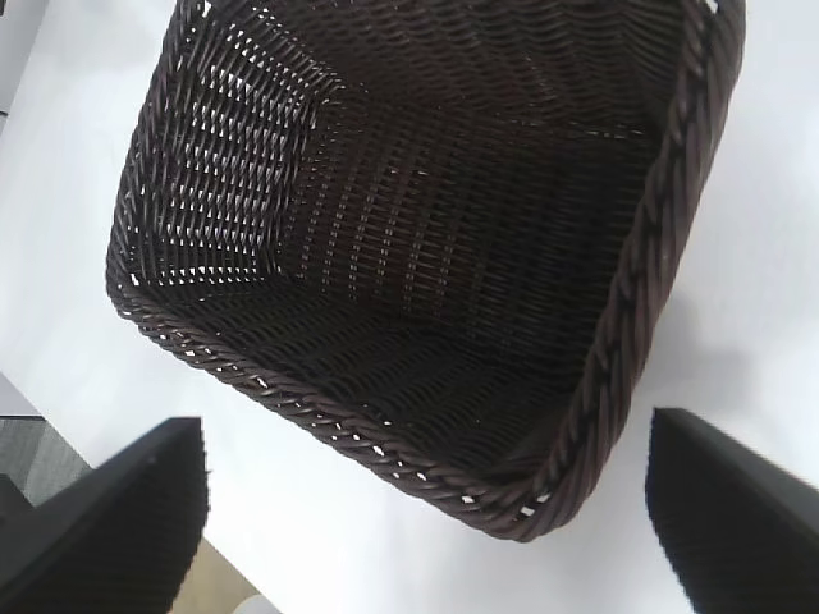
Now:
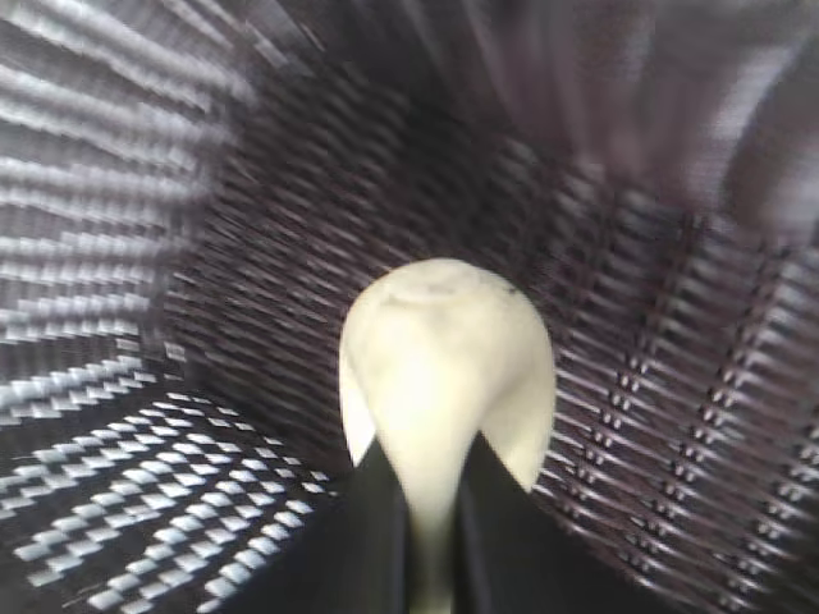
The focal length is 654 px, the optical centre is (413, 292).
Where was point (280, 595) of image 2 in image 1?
on the gripper
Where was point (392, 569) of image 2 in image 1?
on the gripper
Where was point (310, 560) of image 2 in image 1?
on the gripper
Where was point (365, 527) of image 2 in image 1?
on the gripper
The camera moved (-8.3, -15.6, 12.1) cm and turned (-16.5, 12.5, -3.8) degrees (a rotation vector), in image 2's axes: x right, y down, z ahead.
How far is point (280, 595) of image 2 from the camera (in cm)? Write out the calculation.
Match in image 1: it moves with the camera, so can't triangulate
Depth by eye ≈ 6.6 cm
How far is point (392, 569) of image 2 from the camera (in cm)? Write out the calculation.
Match in image 1: it moves with the camera, so can't triangulate
Depth by eye ≈ 7.2 cm
